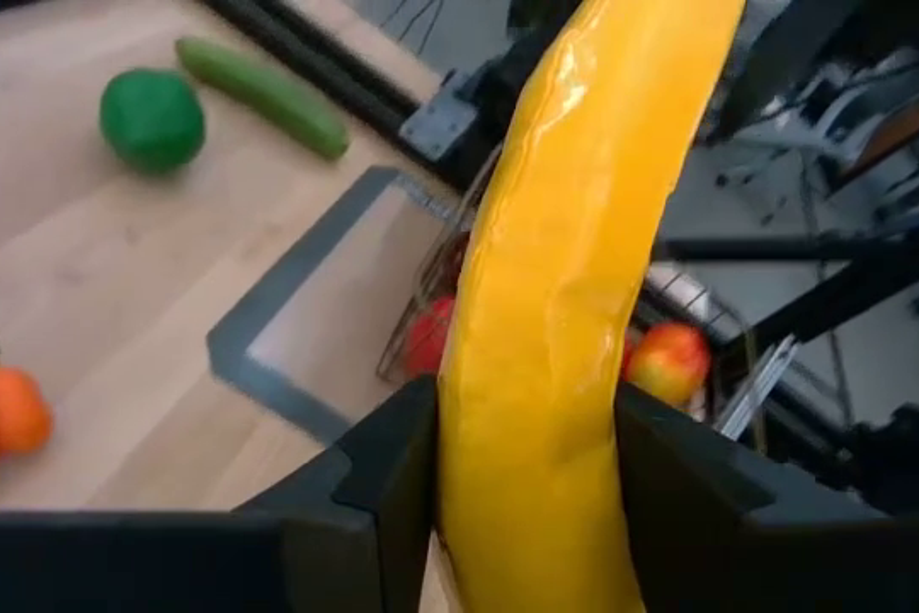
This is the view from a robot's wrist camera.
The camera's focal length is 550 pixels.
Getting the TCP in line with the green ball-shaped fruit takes 8.8 in left and 2.2 in up.
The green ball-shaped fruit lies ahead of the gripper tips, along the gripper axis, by 11.8 in.
